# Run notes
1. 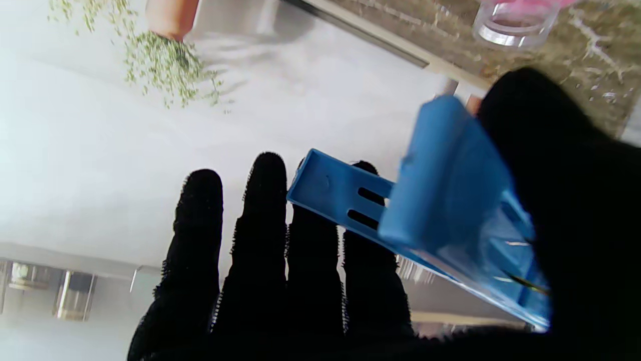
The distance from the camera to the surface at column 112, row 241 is 581 mm.
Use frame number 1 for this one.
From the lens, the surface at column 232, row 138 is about 604 mm away.
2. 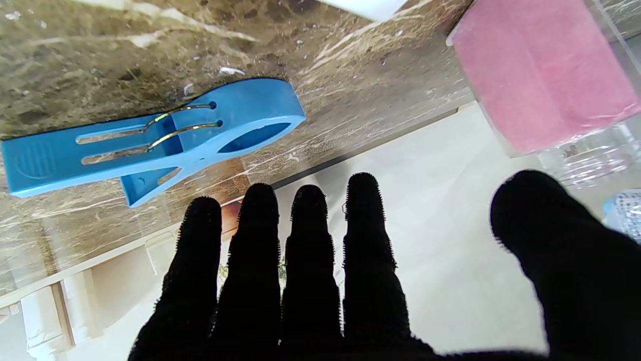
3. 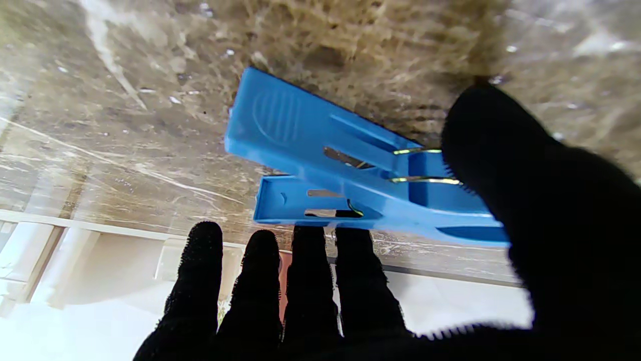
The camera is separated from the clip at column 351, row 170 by 94 mm.
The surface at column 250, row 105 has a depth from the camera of 79 mm.
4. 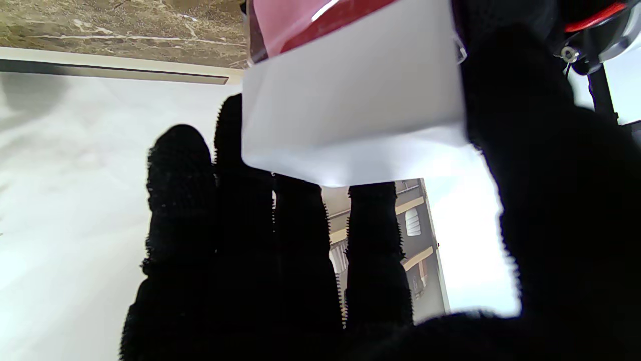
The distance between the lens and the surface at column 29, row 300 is 411 mm.
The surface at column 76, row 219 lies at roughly 458 mm from the camera.
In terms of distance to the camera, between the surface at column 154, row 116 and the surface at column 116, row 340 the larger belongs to the surface at column 154, row 116.
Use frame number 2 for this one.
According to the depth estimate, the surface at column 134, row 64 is 115 mm from the camera.
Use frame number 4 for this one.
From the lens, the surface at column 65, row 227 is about 448 mm away.
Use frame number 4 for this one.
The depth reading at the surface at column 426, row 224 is 1085 mm.
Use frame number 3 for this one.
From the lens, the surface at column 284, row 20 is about 69 mm away.
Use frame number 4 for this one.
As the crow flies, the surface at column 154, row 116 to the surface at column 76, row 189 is 187 mm.
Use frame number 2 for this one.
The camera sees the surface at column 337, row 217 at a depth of 625 mm.
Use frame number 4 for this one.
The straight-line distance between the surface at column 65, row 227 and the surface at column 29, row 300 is 116 mm.
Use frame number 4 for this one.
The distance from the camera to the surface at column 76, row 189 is 462 mm.
